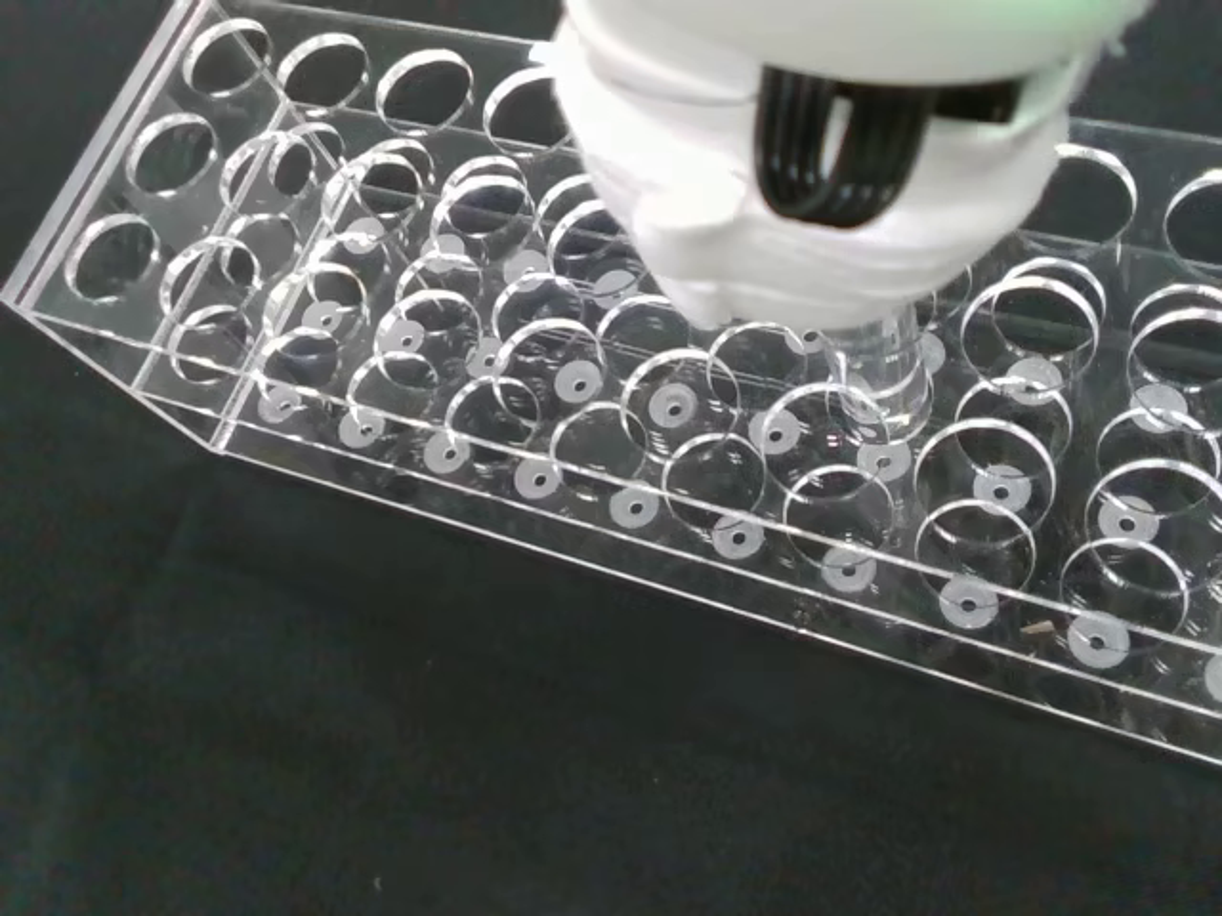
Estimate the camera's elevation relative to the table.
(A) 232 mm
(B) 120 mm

A

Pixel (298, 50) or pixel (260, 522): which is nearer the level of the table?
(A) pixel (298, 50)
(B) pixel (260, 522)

B

